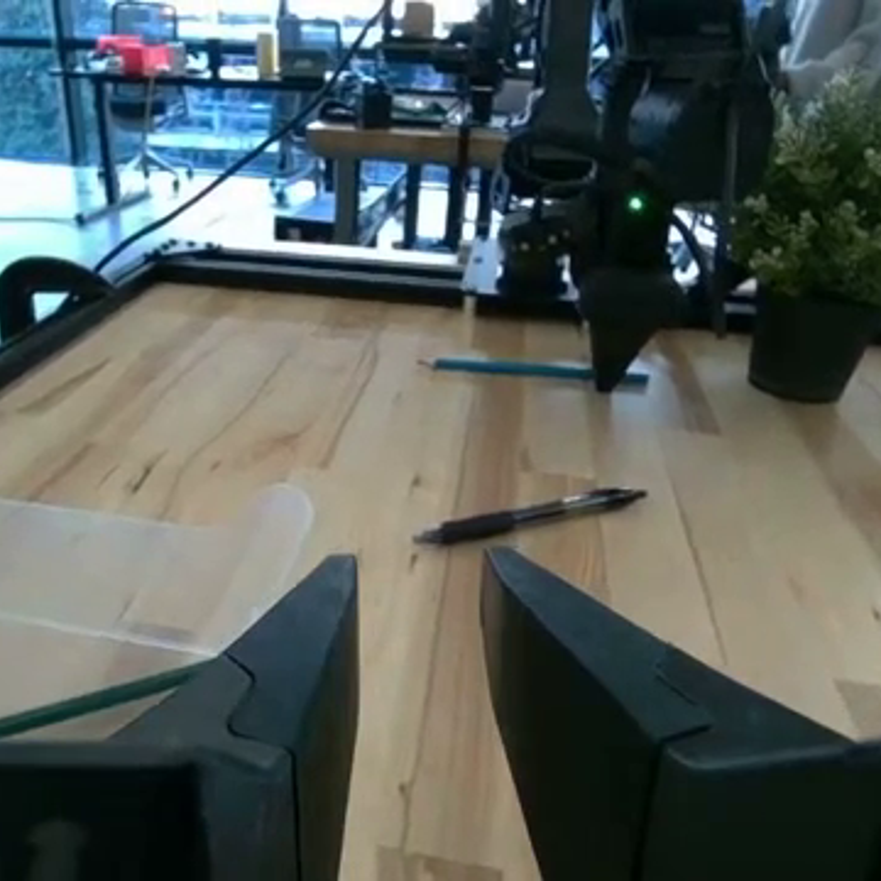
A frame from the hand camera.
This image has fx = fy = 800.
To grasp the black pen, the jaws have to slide right.
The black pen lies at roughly 43.8 cm from the camera.
